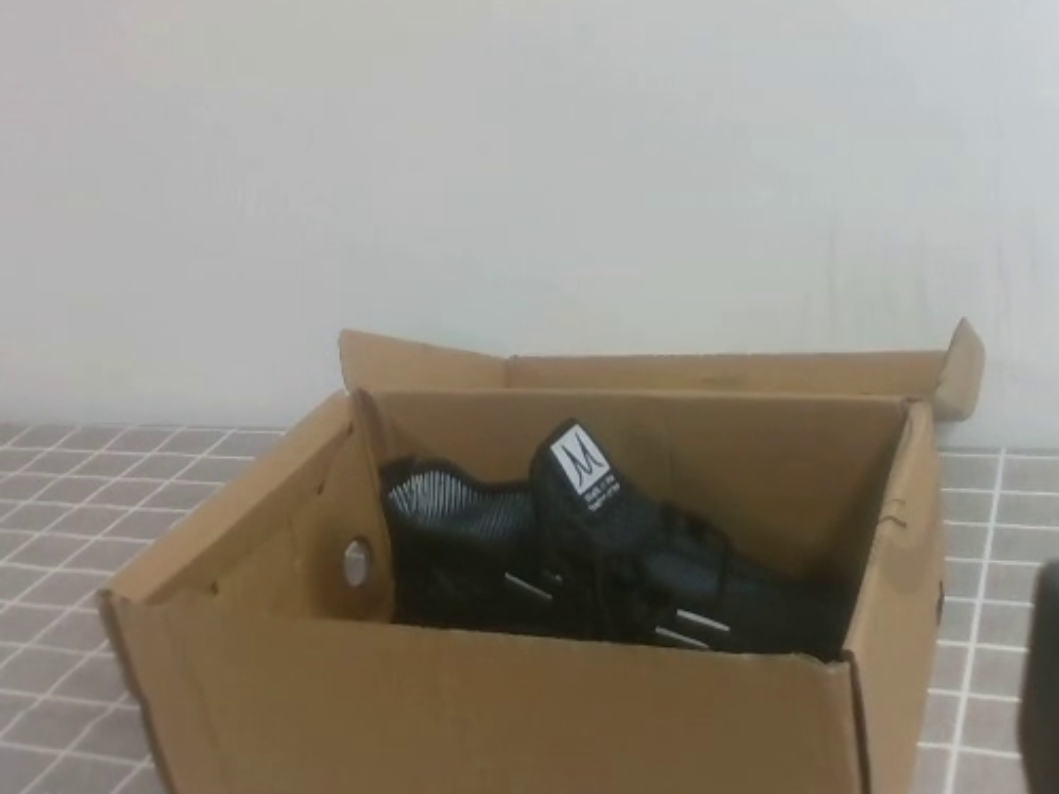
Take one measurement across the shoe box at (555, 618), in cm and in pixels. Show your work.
True size ≈ 36.9 cm
Edges: (109, 626), (939, 612)
Size in the image = √((939 - 109)² + (626 - 612)²) = 830 px
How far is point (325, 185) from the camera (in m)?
0.906
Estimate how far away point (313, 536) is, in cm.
68.7
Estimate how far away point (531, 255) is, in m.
0.879
